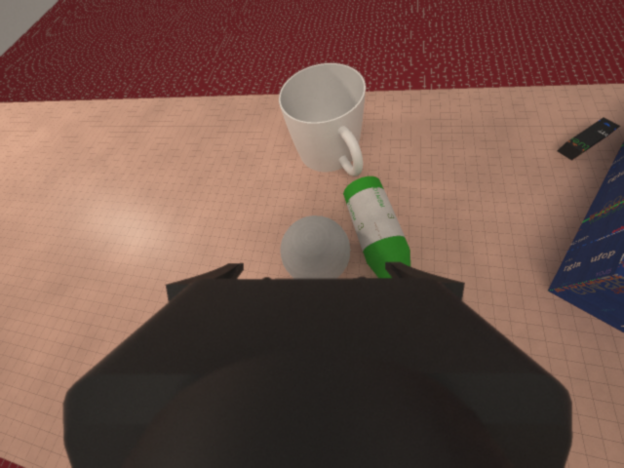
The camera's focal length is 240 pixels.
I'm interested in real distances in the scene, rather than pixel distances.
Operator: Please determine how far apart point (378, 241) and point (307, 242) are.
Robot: 6.6 centimeters
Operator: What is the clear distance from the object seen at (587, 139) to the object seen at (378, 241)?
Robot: 20.1 centimeters
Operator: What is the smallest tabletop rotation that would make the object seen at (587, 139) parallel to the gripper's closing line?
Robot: 31°
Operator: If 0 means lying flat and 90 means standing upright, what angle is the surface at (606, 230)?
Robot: 90°
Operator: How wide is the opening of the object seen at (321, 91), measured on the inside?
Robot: 8.7 centimeters
